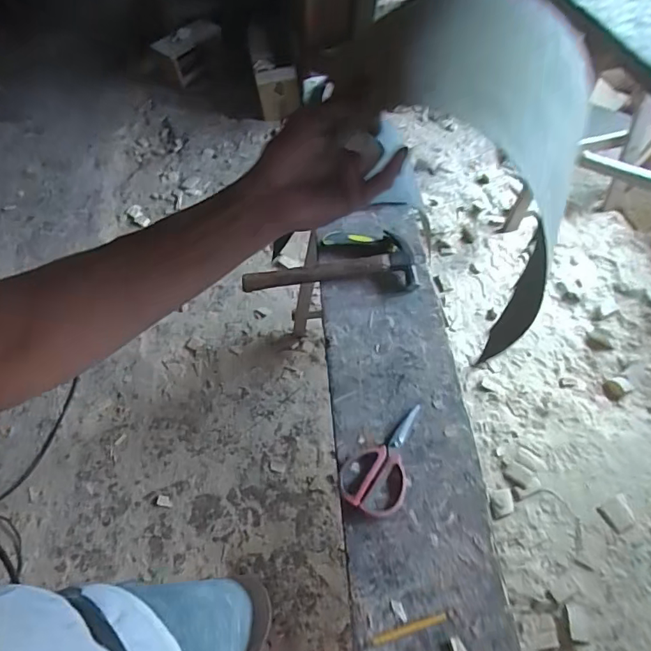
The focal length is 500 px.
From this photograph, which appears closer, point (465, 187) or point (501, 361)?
point (501, 361)

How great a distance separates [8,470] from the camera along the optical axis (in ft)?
4.885

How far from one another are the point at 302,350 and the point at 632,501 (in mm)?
1028

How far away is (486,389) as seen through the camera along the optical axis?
1.541 metres

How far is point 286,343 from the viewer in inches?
66.38

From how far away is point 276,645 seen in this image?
1153mm

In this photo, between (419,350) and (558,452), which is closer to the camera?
(419,350)

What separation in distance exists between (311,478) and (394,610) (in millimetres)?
800

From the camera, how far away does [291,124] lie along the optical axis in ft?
1.458

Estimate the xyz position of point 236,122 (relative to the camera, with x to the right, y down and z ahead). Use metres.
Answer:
(-0.436, -0.993, 2.430)

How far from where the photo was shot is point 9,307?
38.9 cm

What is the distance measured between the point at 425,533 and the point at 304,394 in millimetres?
925

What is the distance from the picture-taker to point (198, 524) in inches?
53.84

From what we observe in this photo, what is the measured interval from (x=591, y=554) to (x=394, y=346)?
84.7 centimetres

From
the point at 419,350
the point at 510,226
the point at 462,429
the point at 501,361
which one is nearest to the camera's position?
the point at 462,429

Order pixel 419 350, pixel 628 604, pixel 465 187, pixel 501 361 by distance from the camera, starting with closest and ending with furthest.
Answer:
pixel 419 350
pixel 628 604
pixel 501 361
pixel 465 187

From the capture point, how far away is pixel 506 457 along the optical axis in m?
1.397

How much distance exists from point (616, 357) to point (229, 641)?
149.4 centimetres

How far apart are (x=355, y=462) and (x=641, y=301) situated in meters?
1.440

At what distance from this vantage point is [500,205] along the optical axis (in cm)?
204.6

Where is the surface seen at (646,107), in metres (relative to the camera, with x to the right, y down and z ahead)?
(1.059, -0.718, 1.635)

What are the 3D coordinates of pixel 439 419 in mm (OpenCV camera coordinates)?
(181, 150, 788)

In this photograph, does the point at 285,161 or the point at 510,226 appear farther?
the point at 510,226
